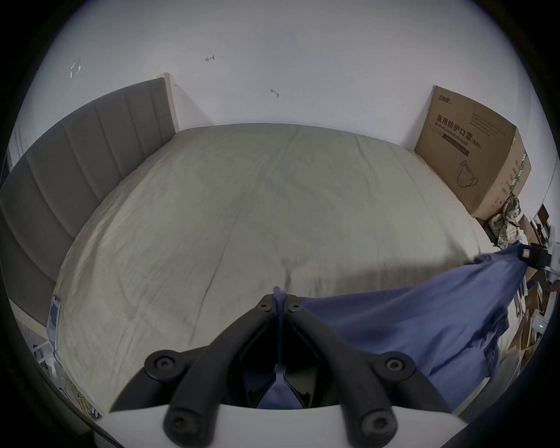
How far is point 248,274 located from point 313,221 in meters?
0.157

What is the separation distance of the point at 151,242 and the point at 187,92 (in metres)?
0.884

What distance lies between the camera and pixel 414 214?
351 mm

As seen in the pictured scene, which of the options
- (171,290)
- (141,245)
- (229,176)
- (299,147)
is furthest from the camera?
(299,147)

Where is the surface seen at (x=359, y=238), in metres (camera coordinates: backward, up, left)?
(-0.292, -0.027, -0.150)

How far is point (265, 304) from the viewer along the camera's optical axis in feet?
0.304

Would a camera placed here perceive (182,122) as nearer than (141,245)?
No

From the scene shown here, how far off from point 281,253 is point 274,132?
0.600m

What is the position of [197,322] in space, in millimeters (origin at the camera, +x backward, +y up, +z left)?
(-185, -136, 116)

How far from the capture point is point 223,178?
1.322ft

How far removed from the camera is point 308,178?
414 millimetres

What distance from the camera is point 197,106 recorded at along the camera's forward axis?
2.272 feet

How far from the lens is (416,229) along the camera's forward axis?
316mm

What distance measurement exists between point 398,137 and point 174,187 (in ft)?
3.814

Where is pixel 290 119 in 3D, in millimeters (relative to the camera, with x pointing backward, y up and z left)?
(-766, 562, -55)

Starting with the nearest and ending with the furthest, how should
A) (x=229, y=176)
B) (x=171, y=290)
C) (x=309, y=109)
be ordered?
1. (x=171, y=290)
2. (x=229, y=176)
3. (x=309, y=109)

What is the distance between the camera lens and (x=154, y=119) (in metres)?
0.537

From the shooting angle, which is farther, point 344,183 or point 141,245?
point 344,183

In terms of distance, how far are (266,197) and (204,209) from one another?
0.450ft

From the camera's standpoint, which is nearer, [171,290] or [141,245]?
[171,290]

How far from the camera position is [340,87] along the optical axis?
23.93 inches

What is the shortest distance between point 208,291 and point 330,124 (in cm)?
92.8

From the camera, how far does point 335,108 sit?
69.8 centimetres
